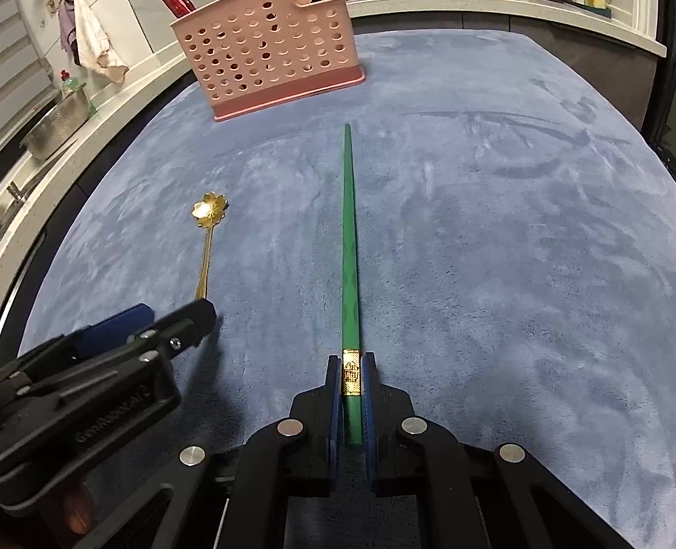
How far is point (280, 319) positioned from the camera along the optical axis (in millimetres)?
157

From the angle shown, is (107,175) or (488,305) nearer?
(488,305)

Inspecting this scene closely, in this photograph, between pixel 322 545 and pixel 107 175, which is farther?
pixel 107 175

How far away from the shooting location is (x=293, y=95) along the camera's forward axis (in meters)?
0.310

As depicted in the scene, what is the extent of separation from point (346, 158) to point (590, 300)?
182mm

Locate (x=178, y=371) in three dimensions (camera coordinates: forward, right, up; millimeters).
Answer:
(155, -90, -53)

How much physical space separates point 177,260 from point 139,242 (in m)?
0.069

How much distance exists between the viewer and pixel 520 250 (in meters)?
0.144

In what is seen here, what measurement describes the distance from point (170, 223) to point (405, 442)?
0.799ft

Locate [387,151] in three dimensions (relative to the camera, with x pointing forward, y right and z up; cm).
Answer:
(21.5, 3.5, 9.0)

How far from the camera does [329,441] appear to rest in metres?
0.074

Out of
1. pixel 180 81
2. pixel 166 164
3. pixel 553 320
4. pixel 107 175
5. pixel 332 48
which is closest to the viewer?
pixel 553 320

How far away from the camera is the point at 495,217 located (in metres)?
0.160

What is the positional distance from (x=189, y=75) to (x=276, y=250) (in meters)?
0.760

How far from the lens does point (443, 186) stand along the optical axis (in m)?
0.182

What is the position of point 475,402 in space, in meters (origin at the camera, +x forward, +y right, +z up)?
(0.112, 0.055, -0.051)

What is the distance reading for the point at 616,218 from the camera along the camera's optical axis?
5.42 inches

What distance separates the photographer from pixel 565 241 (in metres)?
0.140

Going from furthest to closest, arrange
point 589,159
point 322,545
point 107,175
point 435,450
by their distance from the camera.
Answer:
point 107,175 > point 589,159 > point 322,545 > point 435,450

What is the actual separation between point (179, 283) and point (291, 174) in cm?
11.2

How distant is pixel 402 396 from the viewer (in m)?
0.092

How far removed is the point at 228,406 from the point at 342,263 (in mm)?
93

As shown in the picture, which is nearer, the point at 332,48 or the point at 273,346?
the point at 273,346
